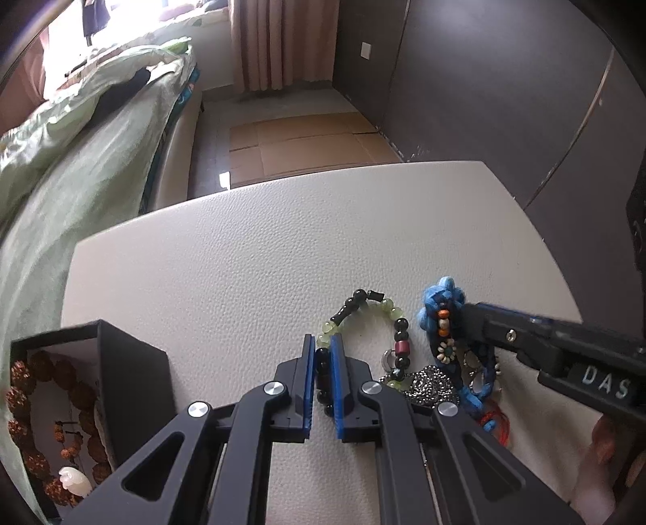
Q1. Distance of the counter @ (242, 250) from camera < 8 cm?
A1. No.

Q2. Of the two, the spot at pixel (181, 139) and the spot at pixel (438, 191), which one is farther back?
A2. The spot at pixel (181, 139).

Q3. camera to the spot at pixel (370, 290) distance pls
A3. 14 cm.

